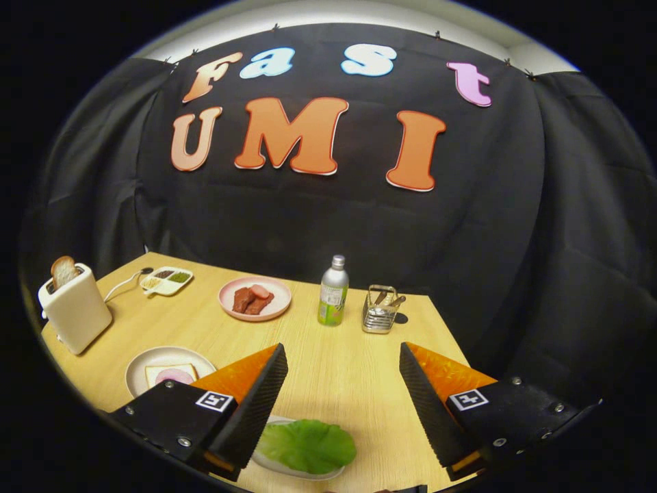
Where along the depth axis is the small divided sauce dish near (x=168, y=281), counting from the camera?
55.3 cm
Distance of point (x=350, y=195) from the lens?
67.3 cm
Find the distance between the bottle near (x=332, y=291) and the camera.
46.6 cm
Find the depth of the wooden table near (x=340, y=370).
35.6 cm
